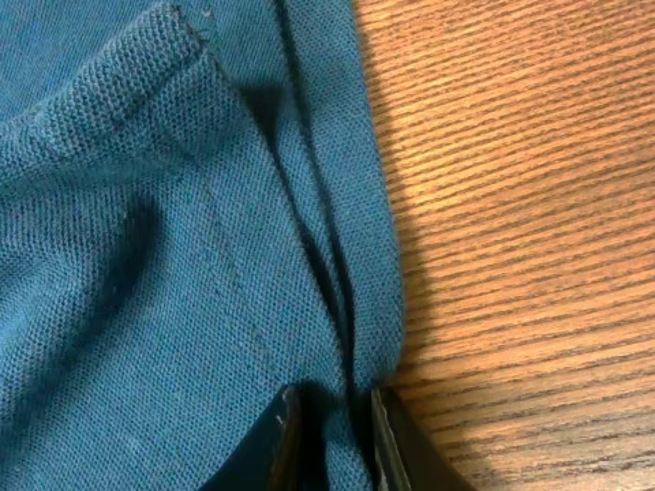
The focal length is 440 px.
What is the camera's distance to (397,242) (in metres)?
0.101

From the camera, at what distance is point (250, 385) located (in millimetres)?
102

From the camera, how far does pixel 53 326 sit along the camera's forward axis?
0.107 metres

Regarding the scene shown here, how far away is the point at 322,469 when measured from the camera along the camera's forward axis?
0.315ft

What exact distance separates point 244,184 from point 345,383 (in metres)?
0.052

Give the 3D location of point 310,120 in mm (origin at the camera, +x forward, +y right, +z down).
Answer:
(108, -4, -30)

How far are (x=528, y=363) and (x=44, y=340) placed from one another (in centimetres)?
11.1

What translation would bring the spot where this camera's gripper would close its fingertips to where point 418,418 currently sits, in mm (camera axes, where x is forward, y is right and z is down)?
(2, 16, 4)

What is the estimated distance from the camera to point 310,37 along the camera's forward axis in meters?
0.110

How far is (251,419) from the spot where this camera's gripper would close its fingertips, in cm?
2.3

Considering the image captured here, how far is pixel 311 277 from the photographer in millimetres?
101

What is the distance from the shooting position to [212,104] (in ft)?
0.336

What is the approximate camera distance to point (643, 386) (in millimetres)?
87

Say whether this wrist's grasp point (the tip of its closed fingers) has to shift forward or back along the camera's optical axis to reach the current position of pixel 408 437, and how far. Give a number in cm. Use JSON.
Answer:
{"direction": "back", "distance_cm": 2.7}

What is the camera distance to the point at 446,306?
98mm

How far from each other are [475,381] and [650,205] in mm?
53

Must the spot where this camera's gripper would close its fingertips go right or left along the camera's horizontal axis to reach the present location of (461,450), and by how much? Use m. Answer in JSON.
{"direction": "right", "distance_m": 0.025}

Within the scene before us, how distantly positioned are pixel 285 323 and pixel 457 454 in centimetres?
4.7

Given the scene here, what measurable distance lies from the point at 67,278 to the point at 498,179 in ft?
0.341

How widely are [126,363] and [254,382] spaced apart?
34 mm

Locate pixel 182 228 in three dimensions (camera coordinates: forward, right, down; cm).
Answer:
(11.0, -3.5, -0.4)

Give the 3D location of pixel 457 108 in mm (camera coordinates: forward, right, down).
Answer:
(102, 31, -32)
